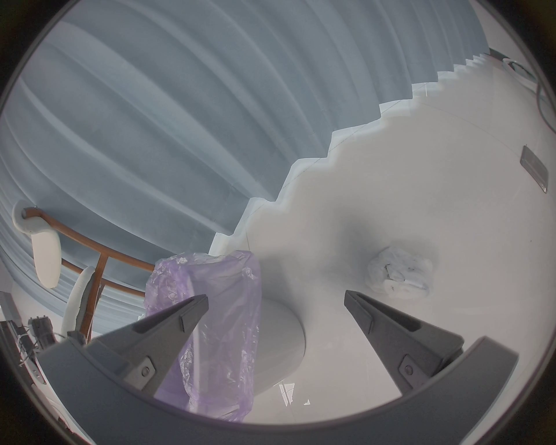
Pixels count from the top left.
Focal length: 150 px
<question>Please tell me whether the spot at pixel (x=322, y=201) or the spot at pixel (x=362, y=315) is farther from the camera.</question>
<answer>The spot at pixel (x=322, y=201).</answer>
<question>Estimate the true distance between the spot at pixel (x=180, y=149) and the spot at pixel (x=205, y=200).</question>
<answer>Roughly 166 millimeters.</answer>
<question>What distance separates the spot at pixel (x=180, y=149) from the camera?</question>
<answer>Roughly 352 millimeters.</answer>
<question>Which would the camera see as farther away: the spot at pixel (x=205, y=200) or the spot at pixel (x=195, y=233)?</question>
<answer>The spot at pixel (x=195, y=233).</answer>
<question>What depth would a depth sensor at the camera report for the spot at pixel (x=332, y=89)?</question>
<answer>Roughly 328 millimeters.</answer>
